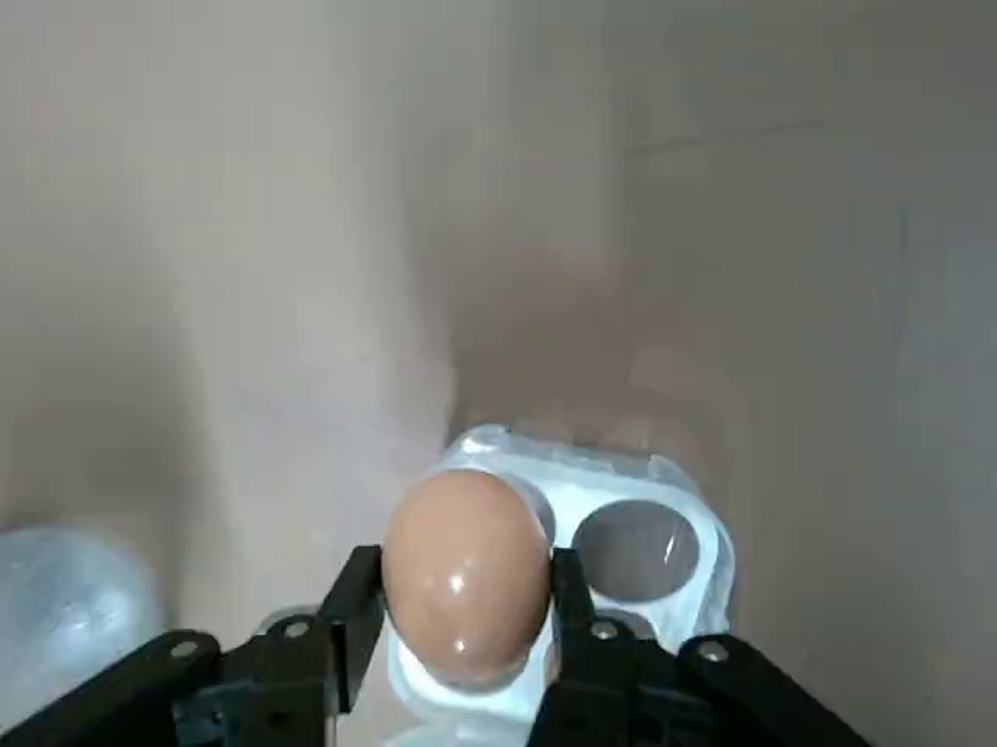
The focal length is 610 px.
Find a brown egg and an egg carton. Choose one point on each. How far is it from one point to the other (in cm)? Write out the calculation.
Brown egg: at (465, 543), depth ≈ 13.5 cm
Egg carton: at (569, 483), depth ≈ 19.5 cm
Gap across the image ≈ 3.0 cm
Depth gap = 19.5 − 13.5 = 6.0 cm
Distance = √(gap across the image² + depth gap²) = √(3.0² + 6.0²) = 6.7 cm
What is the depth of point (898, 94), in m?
0.18
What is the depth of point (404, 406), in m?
0.22
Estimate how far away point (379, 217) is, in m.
0.21
